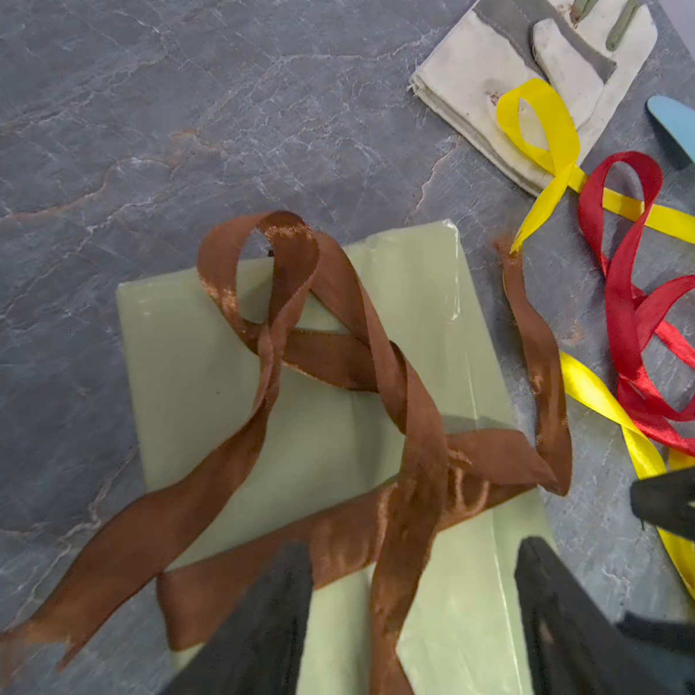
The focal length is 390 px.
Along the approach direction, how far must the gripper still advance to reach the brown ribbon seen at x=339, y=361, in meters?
0.058 m
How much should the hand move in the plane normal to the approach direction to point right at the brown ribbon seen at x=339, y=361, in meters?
0.023 m to the left; 0.020 m up
